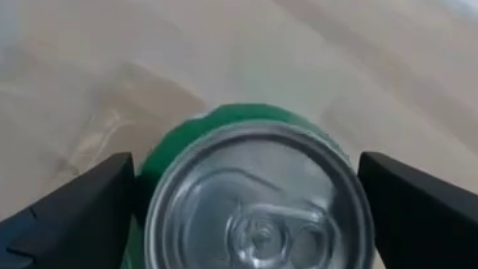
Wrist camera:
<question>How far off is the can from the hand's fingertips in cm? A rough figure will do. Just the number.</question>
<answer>2</answer>
